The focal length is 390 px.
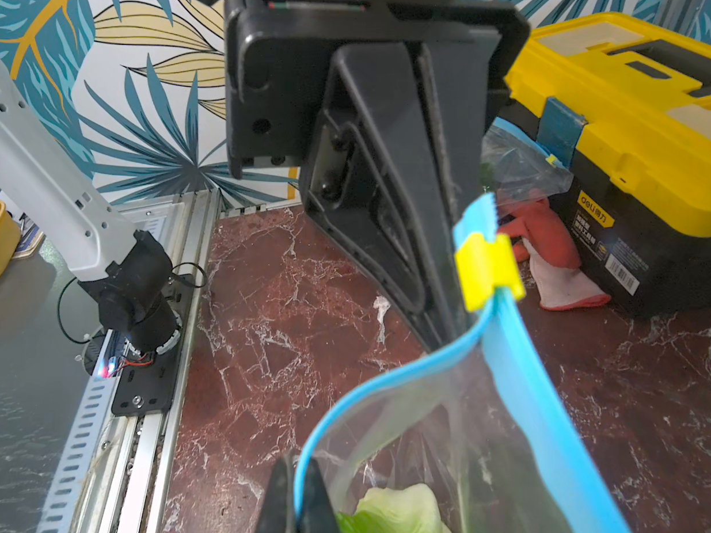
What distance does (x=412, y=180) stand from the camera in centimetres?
10.2

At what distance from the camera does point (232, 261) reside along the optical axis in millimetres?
577

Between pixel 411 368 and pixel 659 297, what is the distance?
0.450m

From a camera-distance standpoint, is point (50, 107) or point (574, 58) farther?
point (50, 107)

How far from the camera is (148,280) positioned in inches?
15.30

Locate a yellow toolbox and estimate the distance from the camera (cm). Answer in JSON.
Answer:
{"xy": [681, 143], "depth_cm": 37.0}

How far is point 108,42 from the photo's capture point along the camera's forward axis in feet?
1.699

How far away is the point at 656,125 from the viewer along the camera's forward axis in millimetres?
392

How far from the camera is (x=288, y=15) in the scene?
0.105 m

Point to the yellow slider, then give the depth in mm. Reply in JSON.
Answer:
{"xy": [488, 271], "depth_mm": 86}

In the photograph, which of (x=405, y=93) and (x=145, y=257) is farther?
(x=145, y=257)

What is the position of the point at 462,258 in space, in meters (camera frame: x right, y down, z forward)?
(0.023, -0.002, 0.094)

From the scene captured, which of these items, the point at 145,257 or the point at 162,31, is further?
the point at 162,31

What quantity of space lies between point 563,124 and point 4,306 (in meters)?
0.815

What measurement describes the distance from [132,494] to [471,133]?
1.445ft

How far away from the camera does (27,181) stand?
28.9 centimetres

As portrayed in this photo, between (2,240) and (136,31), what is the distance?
408mm

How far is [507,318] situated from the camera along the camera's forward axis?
0.084 m

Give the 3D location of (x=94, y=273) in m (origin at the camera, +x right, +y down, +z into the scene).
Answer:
(-0.262, 0.006, 0.351)
